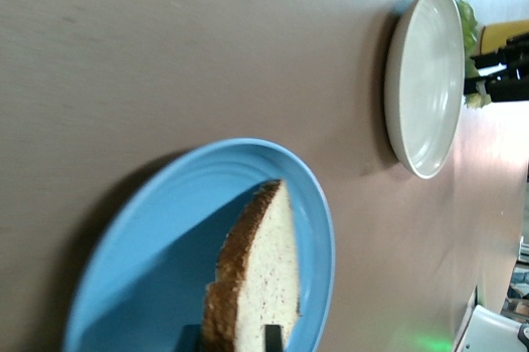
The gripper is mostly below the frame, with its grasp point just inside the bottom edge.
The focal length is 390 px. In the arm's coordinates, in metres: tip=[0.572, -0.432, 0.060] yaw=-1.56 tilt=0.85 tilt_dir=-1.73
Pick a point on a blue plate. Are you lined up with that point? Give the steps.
Blue plate: at (165, 256)
Where the gripper would land if lowered straight down: (234, 347)
Gap right in the image: about 0.009 m, ignoring height (the point only appears left of the landing spot because of the viewpoint)
Gap up in the image: about 0.024 m
Image right, in the arm's axes = (cos(yaw), sin(yaw)) = (cos(-1.56), sin(-1.56)) = (0.011, -1.000)
Image up, in the arm's axes = (-sin(yaw), cos(yaw)) = (1.000, 0.011)
Move = gap right * image right + gap up * image up = 0.009 * (0.011, -1.000) + 0.024 * (1.000, 0.011) = (0.024, -0.009) m
Target = tip + move = (0.572, -0.432) + (0.024, -0.009) = (0.596, -0.441) m
Distance to move = sqrt(0.024^2 + (-0.009)^2) = 0.026 m
Lined up (within 0.02 m)? 0.026 >= 0.02, so no
